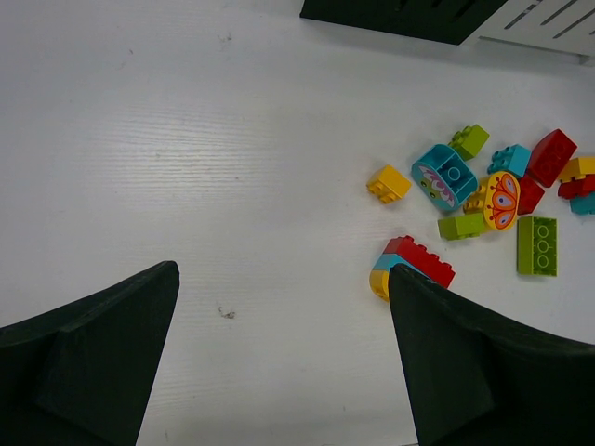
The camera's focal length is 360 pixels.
<question>If I tell someone standing where the camera is to look left of the small green brick near (537, 231) to find the yellow brick near (387, 183), is that correct advice?
[1] no
[2] yes</question>
<answer>2</answer>
<question>If the yellow brick near (387, 183) tows the small green brick near (537, 231) behind it, which way is the pair heading in the image, right or left?
[1] left
[2] right</question>
<answer>1</answer>
